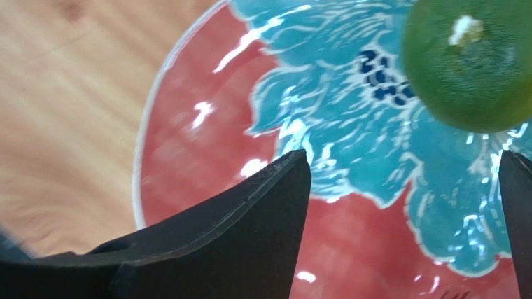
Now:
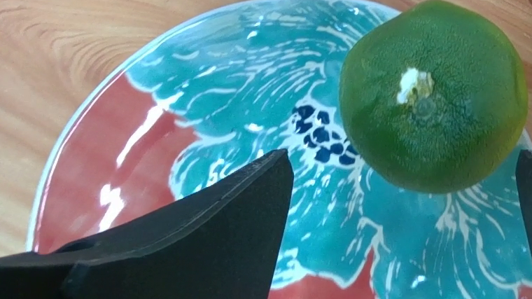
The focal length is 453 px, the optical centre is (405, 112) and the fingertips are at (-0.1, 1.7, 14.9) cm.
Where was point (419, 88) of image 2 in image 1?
[470, 33]
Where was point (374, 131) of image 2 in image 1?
[427, 66]
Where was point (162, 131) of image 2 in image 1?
[251, 55]
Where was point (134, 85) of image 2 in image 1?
[234, 14]
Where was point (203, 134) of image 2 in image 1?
[283, 62]
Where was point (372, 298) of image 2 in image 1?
[404, 221]
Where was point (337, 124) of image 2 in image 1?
[395, 68]
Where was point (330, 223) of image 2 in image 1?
[377, 152]
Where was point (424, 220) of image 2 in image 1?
[459, 162]
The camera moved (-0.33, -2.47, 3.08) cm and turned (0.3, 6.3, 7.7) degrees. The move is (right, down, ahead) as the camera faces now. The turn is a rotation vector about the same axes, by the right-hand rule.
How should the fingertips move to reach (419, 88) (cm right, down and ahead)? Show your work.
Match in image 1: (470, 33)
Lens distortion: small
Without the rotation = (470, 33) rotated by (-0.3, -6.3, -7.7) degrees = (409, 31)
Parallax in y = 31 - 88 = -57 px
Pixels from centre = 31 - 112 = -81 px
Depth = (focal length * move down - pixels from centre * move ahead) / parallax = (453 * (-2.47) - (-81) * 3.08) / (-57) = (-1118.91 - (-249.48)) / (-57) = -869.43 / (-57) = 15.3 cm
Right of the camera = (x - centre x) * depth / focal length = (419 - 405) * 15.3 / 453 = 0.5 cm
Down from the camera = (y - centre y) * depth / focal length = (88 - 112) * 15.3 / 453 = -0.8 cm
Offset = (right, down, depth) - fingertips = (0.5, -0.8, 15.3) - (-0.1, 1.7, 14.9) = (0.6, -2.5, 0.4) cm
Between the fingers? no
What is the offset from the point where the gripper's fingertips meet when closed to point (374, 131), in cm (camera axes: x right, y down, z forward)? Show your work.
Match in image 1: (427, 66)
Lens distortion: small
Without the rotation = (427, 66) rotated by (-0.3, -6.3, -7.7) degrees = (371, 69)
Parallax in y = 69 - 131 = -62 px
Pixels from centre = 69 - 112 = -43 px
Depth = (focal length * move down - pixels from centre * move ahead) / parallax = (453 * (-2.47) - (-43) * 3.08) / (-62) = (-1118.91 - (-132.44)) / (-62) = -986.47 / (-62) = 15.9 cm
Right of the camera = (x - centre x) * depth / focal length = (374 - 405) * 15.9 / 453 = -1.1 cm
Down from the camera = (y - centre y) * depth / focal length = (131 - 112) * 15.9 / 453 = 0.7 cm
Offset = (right, down, depth) - fingertips = (-1.1, 0.7, 15.9) - (-0.1, 1.7, 14.9) = (-1.0, -1.0, 1.0) cm
Between the fingers? maybe
